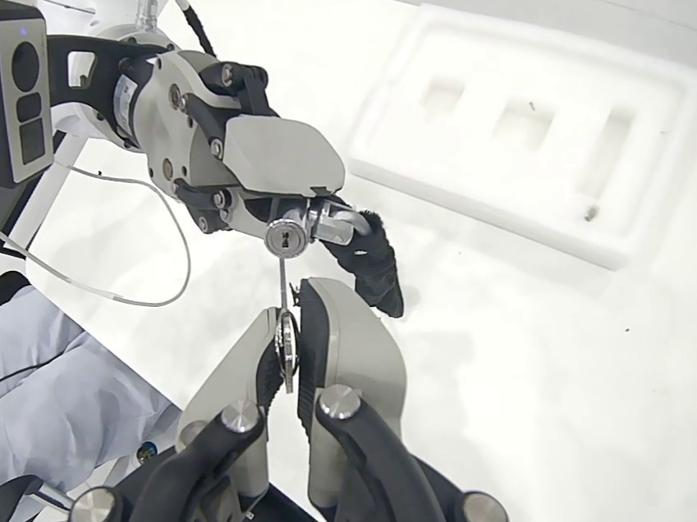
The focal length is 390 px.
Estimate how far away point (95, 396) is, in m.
0.672
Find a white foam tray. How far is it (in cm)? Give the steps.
Pixel: (528, 127)
Edges: (385, 70), (675, 177)
Size in pixels = √((675 − 385)² + (177 − 70)²) = 309 px
Actual size ≈ 32.4 cm
Depth = focal length × actual size / size in pixels = 390 × 32.4 / 309 = 40.9 cm
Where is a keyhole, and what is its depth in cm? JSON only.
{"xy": [286, 239], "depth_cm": 16.4}
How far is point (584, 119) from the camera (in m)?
0.384
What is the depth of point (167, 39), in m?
0.239
